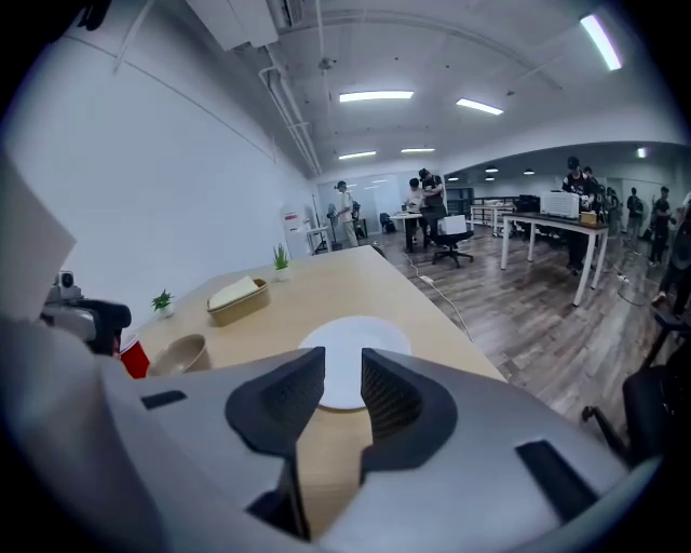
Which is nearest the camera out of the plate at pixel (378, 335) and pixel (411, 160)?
The plate at pixel (378, 335).
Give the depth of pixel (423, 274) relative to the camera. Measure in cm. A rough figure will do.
213 cm.
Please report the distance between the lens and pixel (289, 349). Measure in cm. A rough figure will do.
24 cm.
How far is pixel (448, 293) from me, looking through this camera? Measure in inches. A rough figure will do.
62 in.
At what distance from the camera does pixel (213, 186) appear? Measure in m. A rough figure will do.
0.99 m.
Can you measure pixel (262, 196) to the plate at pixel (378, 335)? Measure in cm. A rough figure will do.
227 cm.
